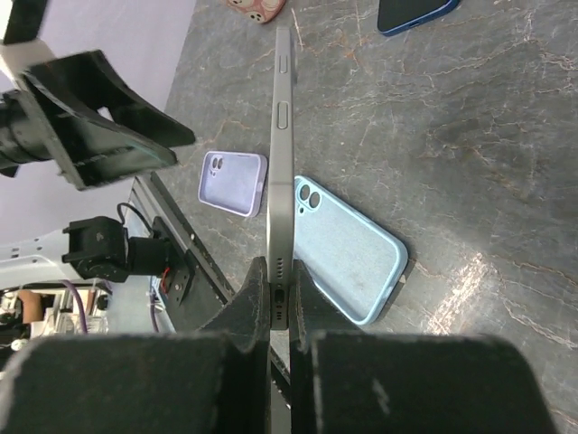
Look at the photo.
The surface at [441, 23] or the surface at [288, 160]: which one is farther away from the camera?
The surface at [441, 23].
The surface at [278, 166] or the surface at [541, 316]: which one is farther away from the camera?
The surface at [541, 316].
The surface at [66, 127] or the surface at [470, 193]: which one is farther away from the camera?
The surface at [66, 127].
What depth does the camera see the surface at [458, 216] at?
238 millimetres.
Estimate the true distance between the surface at [541, 316] and the surface at [458, 216].
75 millimetres.
Between the surface at [470, 193] and the surface at [66, 127], what's the distance?
310 millimetres.
Quick check: how far is the surface at [278, 166] from the surface at [441, 23]?
240 millimetres.
